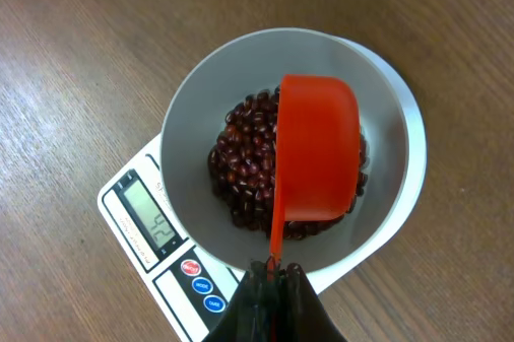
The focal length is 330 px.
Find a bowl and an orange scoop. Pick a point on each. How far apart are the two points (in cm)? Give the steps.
Bowl: at (244, 68), depth: about 18.2 cm
Orange scoop: at (318, 124), depth: about 11.4 cm
Offset across the image: about 5.0 cm
Depth offset = 18.2 - 11.4 = 6.8 cm
Distance = sqrt(offset across the image^2 + depth offset^2) = sqrt(5.0^2 + 6.8^2) = 8.4 cm
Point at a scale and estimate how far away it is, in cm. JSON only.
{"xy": [189, 280], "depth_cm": 22.5}
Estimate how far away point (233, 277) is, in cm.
21.6
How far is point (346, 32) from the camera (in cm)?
24.6
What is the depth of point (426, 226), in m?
0.221
